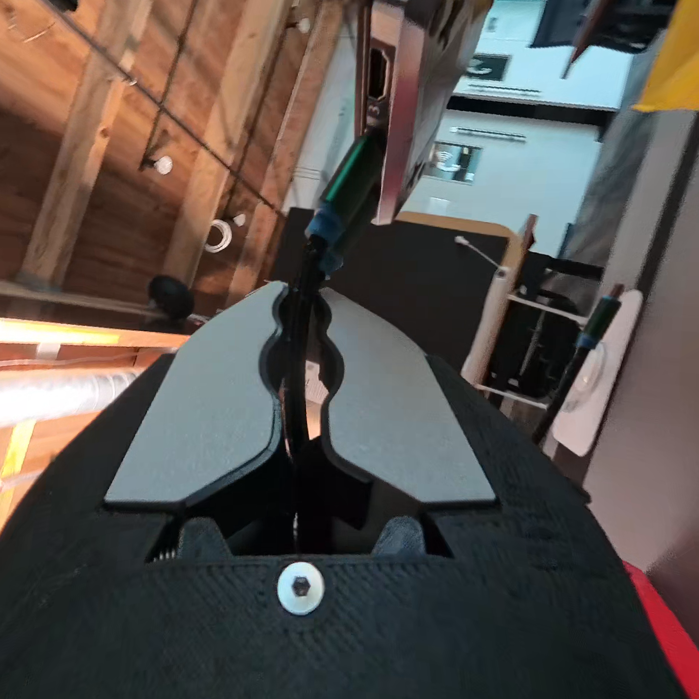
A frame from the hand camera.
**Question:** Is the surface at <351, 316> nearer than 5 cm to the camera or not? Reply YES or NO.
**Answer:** NO

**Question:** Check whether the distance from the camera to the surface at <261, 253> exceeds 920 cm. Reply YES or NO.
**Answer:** NO

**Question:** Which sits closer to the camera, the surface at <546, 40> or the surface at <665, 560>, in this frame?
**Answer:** the surface at <665, 560>

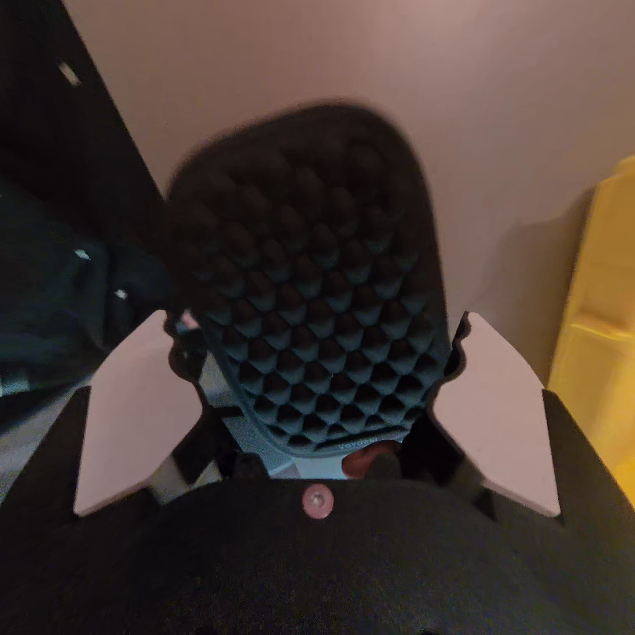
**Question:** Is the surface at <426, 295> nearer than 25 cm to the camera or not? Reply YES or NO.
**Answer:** YES

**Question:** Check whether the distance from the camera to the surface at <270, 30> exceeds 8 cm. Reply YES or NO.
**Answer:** YES

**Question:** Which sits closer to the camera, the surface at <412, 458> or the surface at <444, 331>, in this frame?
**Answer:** the surface at <412, 458>

